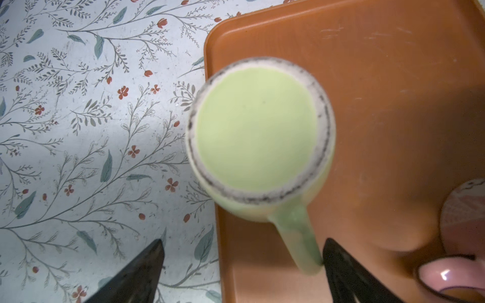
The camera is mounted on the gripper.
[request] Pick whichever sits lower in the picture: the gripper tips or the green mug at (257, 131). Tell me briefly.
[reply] The gripper tips are lower in the picture.
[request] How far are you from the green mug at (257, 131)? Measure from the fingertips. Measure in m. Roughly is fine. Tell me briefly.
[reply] The green mug at (257, 131) is located 0.06 meters from the end effector's fingertips.
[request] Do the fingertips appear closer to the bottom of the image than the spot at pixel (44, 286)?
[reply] No.
